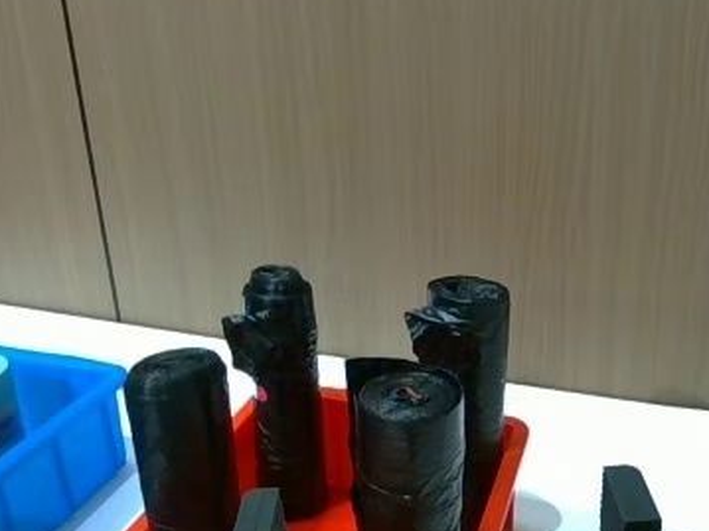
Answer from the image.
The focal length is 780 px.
From the viewpoint of this photo, the surface at (534, 117) is 55.9 centimetres away.
The depth of the surface at (463, 42) is 56.1 centimetres.
In camera coordinates, the surface at (210, 330) has a depth of 75.0 centimetres.
From the lens, the surface at (593, 419) is about 59.0 centimetres away.
The camera's distance to the surface at (2, 68) is greater than its distance to the surface at (457, 455) by 40.5 centimetres.
The surface at (690, 190) lies at roughly 53.3 centimetres from the camera.
